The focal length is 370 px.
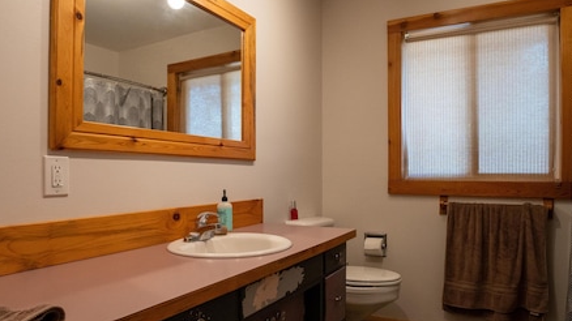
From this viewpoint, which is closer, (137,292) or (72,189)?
(137,292)

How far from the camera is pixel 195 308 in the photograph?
91 cm

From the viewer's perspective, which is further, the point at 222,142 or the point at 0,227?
the point at 222,142

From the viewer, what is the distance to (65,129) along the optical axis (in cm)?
119

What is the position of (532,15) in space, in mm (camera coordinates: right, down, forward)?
(1504, -883, 2271)

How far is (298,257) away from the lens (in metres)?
1.31

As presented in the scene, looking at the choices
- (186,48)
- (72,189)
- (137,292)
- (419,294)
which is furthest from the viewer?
(419,294)

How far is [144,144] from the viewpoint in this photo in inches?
57.1

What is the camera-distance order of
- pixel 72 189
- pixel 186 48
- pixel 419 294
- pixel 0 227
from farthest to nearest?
pixel 419 294, pixel 186 48, pixel 72 189, pixel 0 227

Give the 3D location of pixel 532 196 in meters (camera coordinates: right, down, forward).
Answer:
(1.50, 0.22, 2.20)

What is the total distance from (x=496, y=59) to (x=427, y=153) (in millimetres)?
715

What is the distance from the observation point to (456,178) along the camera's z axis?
7.95 feet

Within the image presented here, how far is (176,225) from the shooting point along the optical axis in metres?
1.55

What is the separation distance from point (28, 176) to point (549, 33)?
2.73 metres

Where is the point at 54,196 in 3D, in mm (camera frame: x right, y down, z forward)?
(-717, 114, 1170)

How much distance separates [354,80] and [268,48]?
0.81 meters

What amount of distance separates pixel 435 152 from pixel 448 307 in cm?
103

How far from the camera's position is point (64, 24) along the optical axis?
1.21 metres

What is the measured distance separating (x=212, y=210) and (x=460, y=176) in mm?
1646

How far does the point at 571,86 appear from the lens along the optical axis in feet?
6.97

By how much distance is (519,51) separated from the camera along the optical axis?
90.4 inches

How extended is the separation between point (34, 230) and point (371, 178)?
210cm

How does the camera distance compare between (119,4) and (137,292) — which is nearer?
(137,292)
